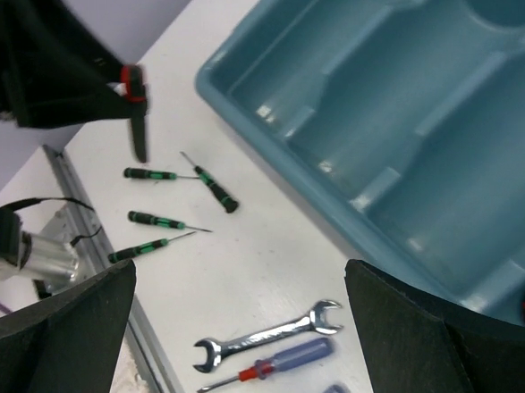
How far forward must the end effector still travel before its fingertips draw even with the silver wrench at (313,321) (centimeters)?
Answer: approximately 7.4 centimeters
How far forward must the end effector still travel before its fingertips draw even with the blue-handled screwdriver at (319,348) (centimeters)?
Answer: approximately 4.6 centimeters
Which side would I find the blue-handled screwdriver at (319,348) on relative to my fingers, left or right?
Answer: right
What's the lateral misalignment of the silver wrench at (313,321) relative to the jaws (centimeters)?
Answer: right by 7.5 centimeters
